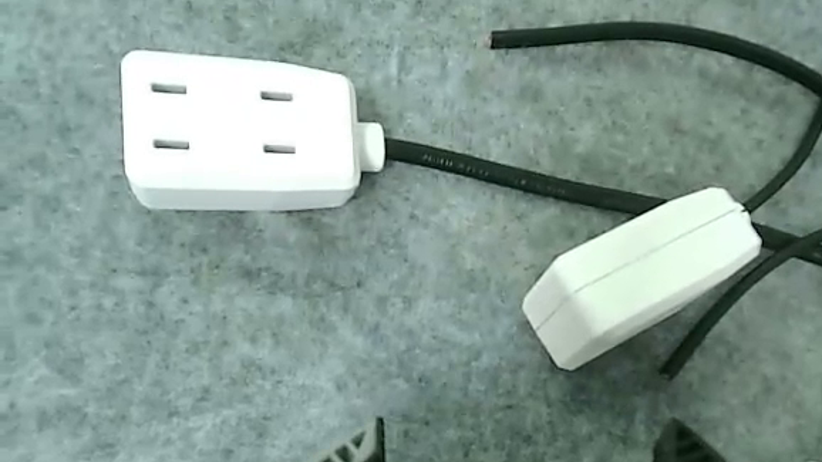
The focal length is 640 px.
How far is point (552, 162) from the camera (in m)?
0.169
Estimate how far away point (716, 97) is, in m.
0.178
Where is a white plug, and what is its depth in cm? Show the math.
Location: (225, 132)
Opposite edges: (123, 130), (381, 130)
Span in pixels = 381 - 123 = 258 px
True span ~ 5.6 cm
Depth = focal length * true span / span in pixels = 640 * 5.6 / 258 = 13.9 cm
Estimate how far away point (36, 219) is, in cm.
15.2
